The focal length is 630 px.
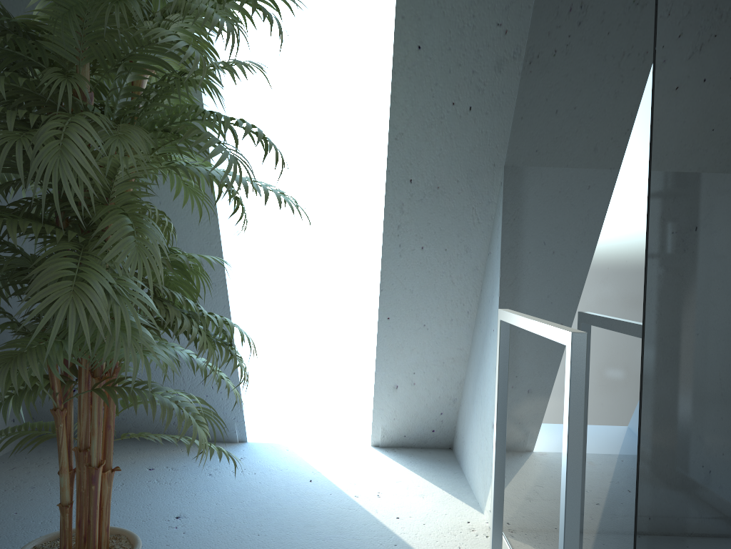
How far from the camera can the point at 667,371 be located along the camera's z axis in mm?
2395

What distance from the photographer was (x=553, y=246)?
172cm

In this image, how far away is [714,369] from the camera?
240 cm

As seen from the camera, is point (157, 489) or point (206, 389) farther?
point (206, 389)

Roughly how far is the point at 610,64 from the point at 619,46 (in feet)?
0.16

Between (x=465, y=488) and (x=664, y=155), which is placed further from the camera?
(x=465, y=488)

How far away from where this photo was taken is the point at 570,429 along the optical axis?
46.1 inches

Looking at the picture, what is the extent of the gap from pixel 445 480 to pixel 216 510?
3.41ft

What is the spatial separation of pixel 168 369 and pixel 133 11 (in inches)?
79.1

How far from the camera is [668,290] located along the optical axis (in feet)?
7.84

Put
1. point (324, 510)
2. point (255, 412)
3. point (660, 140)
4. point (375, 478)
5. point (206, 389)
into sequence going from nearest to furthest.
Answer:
point (660, 140)
point (324, 510)
point (375, 478)
point (206, 389)
point (255, 412)

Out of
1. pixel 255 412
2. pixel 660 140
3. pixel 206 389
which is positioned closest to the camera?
pixel 660 140

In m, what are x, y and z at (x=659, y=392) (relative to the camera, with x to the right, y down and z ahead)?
(1.11, 0.45, 2.40)

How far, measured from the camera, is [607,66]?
1376mm

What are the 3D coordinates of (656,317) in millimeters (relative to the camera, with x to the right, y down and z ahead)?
(1099, 160, 2392)

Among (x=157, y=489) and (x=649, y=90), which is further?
(x=157, y=489)

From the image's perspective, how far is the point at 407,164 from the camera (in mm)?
2383

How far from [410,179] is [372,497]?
133 centimetres

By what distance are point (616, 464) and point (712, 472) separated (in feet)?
4.77

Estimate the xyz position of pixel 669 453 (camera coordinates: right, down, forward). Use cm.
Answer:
(115, 68, 240)

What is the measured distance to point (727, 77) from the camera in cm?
216

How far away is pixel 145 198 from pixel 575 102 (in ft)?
5.46

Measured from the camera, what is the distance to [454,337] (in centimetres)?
292
